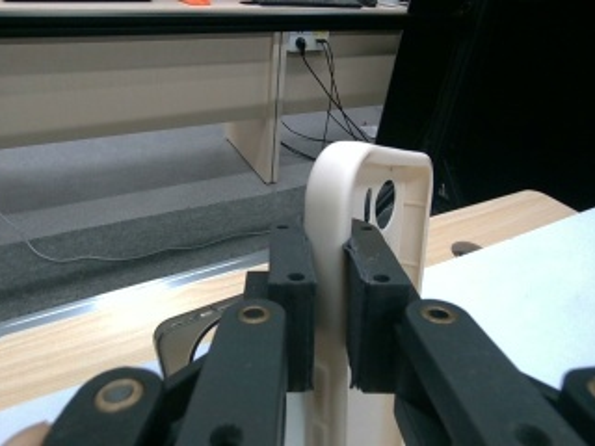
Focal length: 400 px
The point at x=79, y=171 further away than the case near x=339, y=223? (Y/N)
Y
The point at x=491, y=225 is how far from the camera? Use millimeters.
About 593mm from the camera.
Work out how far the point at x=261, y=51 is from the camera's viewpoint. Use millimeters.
I'd say 1511mm.
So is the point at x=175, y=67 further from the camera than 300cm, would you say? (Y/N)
N
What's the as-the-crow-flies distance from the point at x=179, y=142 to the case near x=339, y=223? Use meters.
Best guess: 2.237m.
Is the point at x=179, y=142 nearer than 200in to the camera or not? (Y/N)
Y
